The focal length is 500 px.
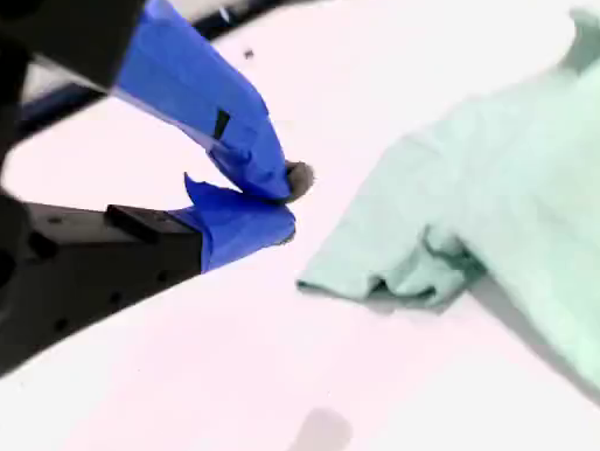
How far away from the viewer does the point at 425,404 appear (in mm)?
178

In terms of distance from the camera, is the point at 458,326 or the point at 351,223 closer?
the point at 458,326

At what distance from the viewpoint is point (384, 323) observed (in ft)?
0.712

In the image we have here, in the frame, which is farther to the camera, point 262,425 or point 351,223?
point 351,223

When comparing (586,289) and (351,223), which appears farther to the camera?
(351,223)

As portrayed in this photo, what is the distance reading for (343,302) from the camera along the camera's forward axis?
0.239m

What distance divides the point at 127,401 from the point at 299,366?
88 mm

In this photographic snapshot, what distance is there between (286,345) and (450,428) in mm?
87

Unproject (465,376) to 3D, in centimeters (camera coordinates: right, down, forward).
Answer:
(6.0, 6.1, 18.0)

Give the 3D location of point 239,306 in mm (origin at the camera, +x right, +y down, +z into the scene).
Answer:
(-31, 47, 270)

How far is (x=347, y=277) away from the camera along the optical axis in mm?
246

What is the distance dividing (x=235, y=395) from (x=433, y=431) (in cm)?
8.9

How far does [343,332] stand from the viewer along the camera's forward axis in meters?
0.223

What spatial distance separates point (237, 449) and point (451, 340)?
94 mm

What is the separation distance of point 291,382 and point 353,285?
0.186ft

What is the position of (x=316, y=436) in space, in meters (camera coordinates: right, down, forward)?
(0.007, 0.085, 0.187)

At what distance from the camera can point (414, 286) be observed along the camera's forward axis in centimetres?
21.6

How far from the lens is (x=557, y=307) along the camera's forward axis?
0.580 ft

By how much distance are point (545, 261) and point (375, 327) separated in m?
0.076

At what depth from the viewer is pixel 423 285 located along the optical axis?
215 mm

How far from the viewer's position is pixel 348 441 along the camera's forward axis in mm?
180
